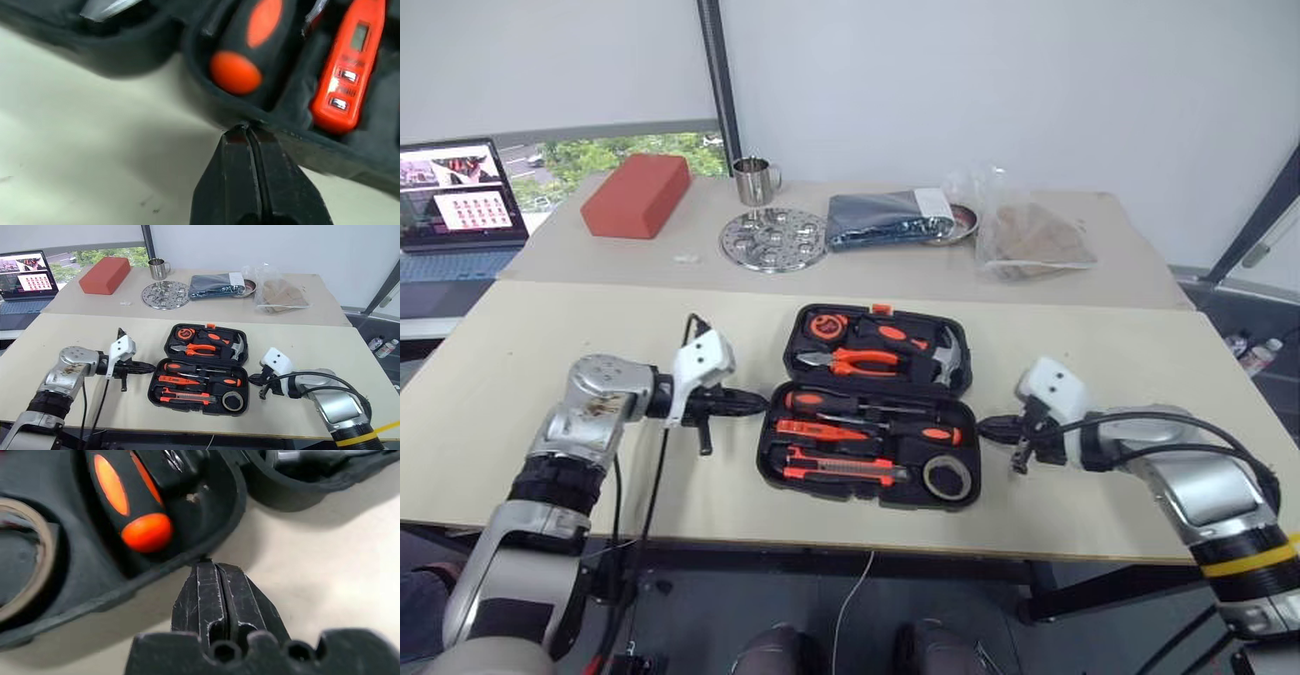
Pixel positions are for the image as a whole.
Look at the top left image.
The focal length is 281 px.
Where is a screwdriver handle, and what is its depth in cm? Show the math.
Location: (248, 42)
Opposite edges: (240, 6), (290, 29)
Apparent size = √((290 - 240)² + (29 - 6)²) = 55 px
Real size ≈ 2.2 cm
Depth = focal length · real size / apparent size = 281 · 2.2 / 55 = 11.2 cm
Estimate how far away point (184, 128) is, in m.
0.114
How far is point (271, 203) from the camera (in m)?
0.060
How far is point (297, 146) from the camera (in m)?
0.101
